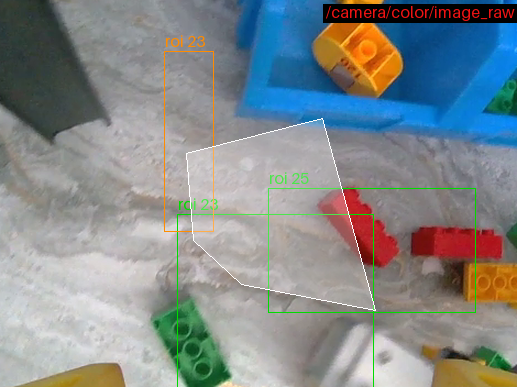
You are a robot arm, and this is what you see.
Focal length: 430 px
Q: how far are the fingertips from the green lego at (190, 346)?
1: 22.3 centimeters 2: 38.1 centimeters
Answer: 1
